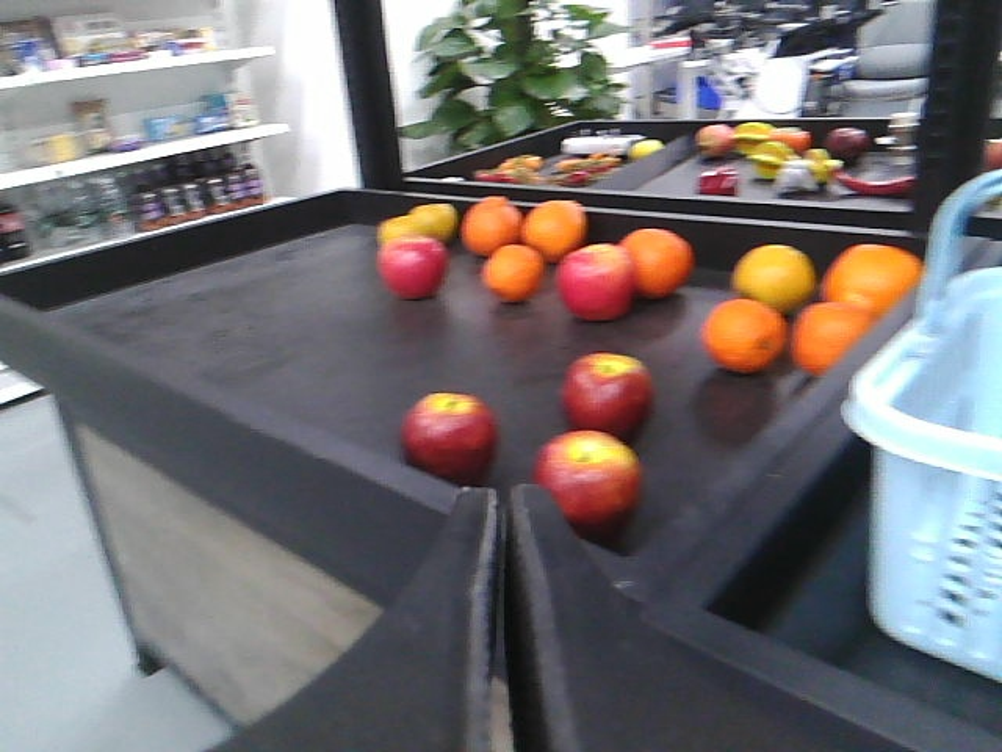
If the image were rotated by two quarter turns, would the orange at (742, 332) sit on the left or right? left
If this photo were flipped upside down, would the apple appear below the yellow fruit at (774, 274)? no
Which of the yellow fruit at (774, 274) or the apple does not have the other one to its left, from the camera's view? the apple
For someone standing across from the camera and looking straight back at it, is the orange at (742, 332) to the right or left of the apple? left
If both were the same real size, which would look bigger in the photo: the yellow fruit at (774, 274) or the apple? the apple
